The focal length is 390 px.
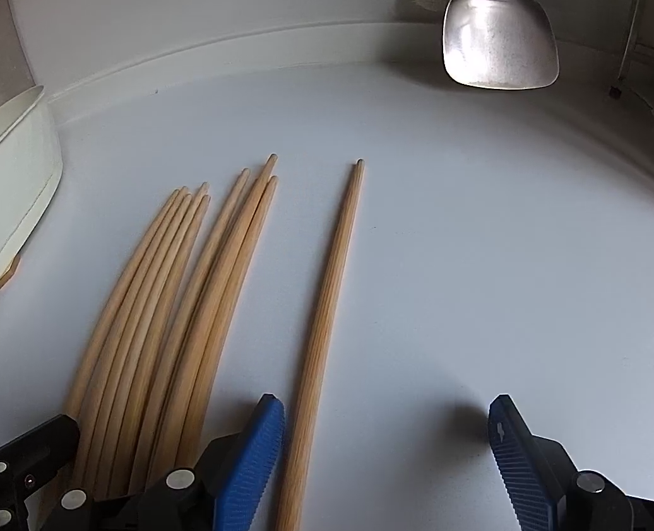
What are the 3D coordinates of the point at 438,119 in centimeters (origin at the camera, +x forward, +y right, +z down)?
(24.1, 7.1, -10.0)

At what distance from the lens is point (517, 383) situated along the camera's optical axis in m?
0.12

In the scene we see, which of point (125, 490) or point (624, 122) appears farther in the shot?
point (624, 122)

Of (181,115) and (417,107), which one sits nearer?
(417,107)

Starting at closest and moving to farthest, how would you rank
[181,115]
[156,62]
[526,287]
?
1. [526,287]
2. [181,115]
3. [156,62]

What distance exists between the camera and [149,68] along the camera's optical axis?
0.35 meters

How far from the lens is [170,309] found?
0.515 feet

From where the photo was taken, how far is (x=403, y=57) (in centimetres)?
32.5

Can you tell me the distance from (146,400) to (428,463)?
105 millimetres

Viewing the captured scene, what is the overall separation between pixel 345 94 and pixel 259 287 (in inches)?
7.45

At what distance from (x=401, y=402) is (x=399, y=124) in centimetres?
18.4

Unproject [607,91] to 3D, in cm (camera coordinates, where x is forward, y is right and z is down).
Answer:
(28.3, 26.6, -18.7)

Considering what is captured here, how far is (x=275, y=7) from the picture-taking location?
0.31 m

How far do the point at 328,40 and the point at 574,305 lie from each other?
1.026 ft

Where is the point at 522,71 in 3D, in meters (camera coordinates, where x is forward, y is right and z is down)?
(0.243, 0.141, -0.154)

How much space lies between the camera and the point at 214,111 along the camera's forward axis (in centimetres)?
29.0

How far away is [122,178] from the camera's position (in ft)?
0.81

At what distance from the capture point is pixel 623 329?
123 mm

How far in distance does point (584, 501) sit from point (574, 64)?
38.8cm

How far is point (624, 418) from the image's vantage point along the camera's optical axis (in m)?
0.10

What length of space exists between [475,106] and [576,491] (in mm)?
262

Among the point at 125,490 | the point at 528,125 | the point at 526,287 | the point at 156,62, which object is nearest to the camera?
the point at 125,490
